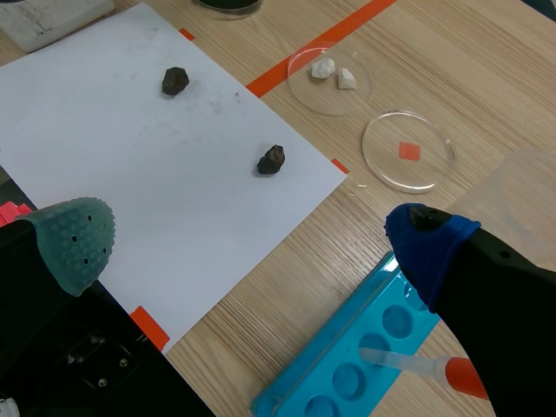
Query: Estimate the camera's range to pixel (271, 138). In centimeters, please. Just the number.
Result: 32.4
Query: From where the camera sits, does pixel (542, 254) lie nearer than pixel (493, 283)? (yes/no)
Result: no
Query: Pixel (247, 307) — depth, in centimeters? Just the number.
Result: 26.1
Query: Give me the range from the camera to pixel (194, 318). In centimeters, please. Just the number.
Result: 25.3
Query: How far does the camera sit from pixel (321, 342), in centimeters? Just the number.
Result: 25.2
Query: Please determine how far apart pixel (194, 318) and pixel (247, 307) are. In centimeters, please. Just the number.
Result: 4.0
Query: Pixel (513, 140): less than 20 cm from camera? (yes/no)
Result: no
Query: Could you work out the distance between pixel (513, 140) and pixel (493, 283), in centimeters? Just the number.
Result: 36.1
